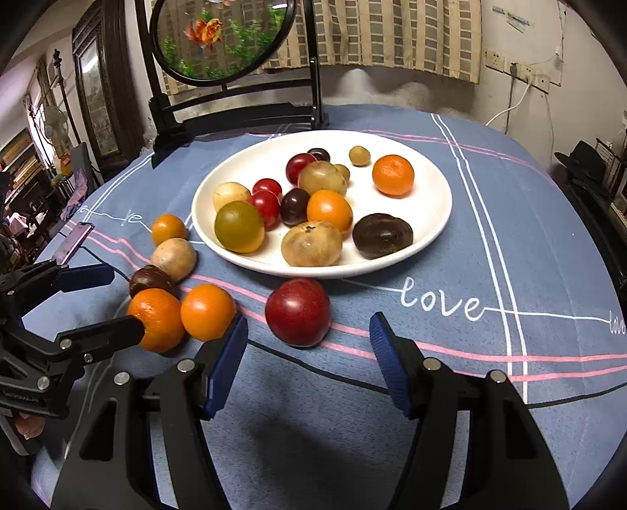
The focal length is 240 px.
Question: Work out how far the spot at pixel (444,89) is from the blue cloth @ (509,243).
(A) 43 cm (B) 20 cm (C) 90 cm
Answer: (C)

Question: Work out how far the spot at pixel (212,59) is from the spot at pixel (248,383).
(A) 49 cm (B) 76 cm (C) 119 cm (D) 187 cm
Answer: (A)

Question: Work out how far the spot at pixel (426,204) is from the spot at pixel (145,150).
(A) 200 cm (B) 286 cm (C) 98 cm (D) 140 cm
Answer: (D)

Question: Work out how far the spot at pixel (480,349) is from the spot at pixel (204,73).
(A) 36 cm (B) 54 cm
Answer: (B)

